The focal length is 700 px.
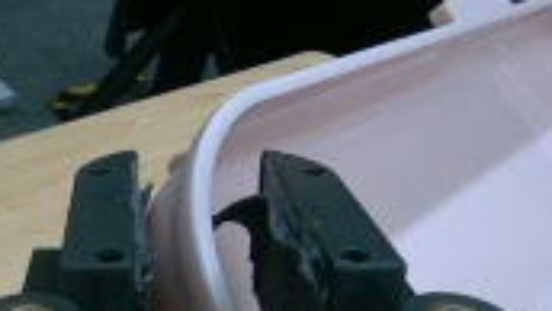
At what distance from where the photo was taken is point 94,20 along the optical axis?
2.03m

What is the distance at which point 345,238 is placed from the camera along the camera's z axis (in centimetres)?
8.8

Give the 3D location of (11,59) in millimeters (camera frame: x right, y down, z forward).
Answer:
(-673, -250, 1716)

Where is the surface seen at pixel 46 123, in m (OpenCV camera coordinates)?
(-0.521, -0.076, 1.537)

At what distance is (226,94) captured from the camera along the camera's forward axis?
537mm

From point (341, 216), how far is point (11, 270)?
10.59 inches

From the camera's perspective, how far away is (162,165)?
43.6cm

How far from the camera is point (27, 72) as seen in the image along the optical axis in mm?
1686

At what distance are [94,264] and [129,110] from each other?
40.8cm

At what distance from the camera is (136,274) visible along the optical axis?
0.08m

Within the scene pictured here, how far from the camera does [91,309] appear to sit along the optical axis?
7.8 cm

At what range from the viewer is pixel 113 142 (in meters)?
0.44

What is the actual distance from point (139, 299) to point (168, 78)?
1.53m

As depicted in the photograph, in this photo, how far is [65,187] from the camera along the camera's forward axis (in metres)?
0.39

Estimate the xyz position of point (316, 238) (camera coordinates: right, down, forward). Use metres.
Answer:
(0.005, 0.011, 0.089)

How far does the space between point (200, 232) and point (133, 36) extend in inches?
59.48
